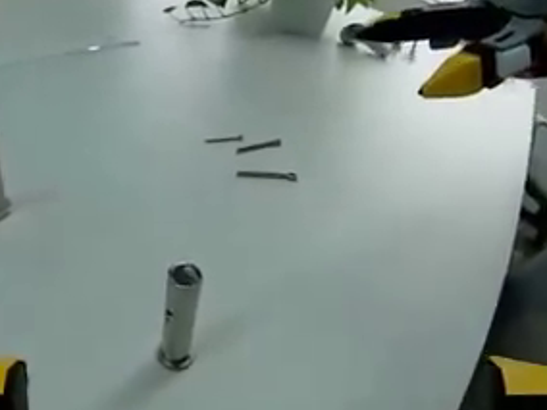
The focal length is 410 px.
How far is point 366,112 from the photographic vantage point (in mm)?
537

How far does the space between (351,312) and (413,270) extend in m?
0.07

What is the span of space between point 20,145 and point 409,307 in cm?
32.8

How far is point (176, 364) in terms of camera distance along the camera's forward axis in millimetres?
187

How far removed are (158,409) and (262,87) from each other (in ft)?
1.42

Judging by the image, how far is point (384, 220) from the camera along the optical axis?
1.104 feet

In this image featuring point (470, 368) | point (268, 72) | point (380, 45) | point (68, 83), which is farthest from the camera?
point (380, 45)

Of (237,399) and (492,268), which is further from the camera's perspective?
(492,268)

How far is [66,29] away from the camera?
1.877 ft

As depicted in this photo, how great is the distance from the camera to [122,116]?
37.2 centimetres

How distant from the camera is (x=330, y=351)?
0.22 m

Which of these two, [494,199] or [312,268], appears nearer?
[312,268]

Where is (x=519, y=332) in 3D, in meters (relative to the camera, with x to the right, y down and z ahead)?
(0.200, 0.104, 0.277)

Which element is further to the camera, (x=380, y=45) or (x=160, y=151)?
(x=380, y=45)

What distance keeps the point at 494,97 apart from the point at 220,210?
91.3 centimetres

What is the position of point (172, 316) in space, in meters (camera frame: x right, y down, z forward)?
(-0.042, 0.047, 0.163)

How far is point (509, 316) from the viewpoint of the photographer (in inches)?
11.61

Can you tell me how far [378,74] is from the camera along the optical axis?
741 mm

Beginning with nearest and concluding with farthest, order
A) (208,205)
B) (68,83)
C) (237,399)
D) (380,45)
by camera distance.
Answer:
(237,399) < (208,205) < (68,83) < (380,45)

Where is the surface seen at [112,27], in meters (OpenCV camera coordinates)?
(-0.272, -0.303, 0.615)

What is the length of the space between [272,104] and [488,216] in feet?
0.91

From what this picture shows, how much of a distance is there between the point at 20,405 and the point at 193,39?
65.7 cm

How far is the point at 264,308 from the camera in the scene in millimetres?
231
